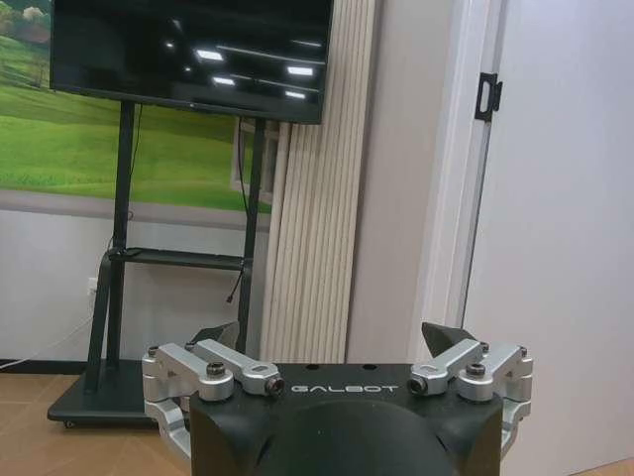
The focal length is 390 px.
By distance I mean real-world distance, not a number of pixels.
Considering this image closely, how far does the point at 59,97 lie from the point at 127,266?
71.4 centimetres

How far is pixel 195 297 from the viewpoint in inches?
67.14

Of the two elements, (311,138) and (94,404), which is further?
(311,138)

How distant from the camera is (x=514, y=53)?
3.280ft

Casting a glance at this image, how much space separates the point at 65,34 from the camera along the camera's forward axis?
128.4cm

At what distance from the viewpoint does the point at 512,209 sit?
1.05 m

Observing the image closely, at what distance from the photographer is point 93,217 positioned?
62.64 inches

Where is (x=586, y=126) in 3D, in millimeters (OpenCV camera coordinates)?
(765, -321, 1064)

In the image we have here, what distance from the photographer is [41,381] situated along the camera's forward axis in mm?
1565

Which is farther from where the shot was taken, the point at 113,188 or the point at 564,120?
the point at 113,188

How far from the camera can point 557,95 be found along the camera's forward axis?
3.391 ft

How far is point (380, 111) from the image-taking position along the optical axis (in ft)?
5.00

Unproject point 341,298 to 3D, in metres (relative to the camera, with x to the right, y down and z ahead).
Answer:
(0.127, 0.244, 1.659)

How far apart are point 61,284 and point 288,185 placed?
3.377 ft

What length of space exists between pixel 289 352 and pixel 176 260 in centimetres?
61.0

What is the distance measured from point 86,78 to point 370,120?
1062 mm

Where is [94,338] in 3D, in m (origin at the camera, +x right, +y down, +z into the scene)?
(-0.772, 0.344, 1.372)

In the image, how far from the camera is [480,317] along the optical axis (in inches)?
42.13

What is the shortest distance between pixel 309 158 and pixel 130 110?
2.312ft

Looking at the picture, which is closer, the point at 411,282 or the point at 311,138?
the point at 411,282

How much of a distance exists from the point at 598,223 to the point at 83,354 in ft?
6.41

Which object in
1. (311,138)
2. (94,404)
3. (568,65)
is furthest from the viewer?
(311,138)

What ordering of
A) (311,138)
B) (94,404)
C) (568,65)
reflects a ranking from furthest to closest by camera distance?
(311,138) → (94,404) → (568,65)
